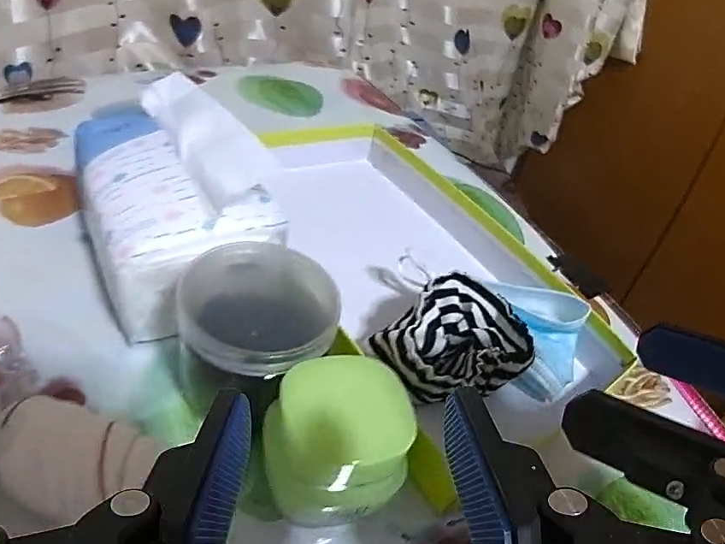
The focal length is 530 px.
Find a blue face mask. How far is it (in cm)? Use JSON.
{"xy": [551, 315], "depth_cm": 29.3}
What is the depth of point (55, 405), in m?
0.170
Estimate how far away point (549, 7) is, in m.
0.853
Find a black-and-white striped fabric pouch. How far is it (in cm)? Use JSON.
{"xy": [462, 338], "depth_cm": 26.3}
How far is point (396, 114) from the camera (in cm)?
53.7
